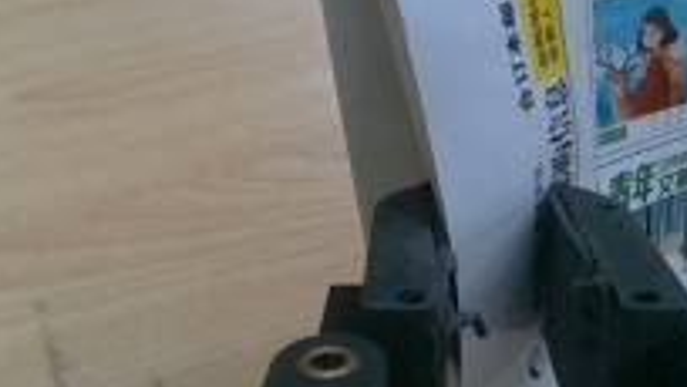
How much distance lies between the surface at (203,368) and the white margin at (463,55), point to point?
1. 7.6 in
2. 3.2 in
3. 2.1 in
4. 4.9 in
4.
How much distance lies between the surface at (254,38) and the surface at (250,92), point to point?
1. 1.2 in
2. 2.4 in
1.
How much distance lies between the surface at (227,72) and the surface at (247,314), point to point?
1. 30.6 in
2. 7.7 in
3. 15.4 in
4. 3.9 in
4.
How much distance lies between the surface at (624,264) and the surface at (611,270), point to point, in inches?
0.1 in
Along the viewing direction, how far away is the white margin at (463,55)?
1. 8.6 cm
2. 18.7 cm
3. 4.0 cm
1.
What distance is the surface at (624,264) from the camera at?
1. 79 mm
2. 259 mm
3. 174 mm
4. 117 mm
1.
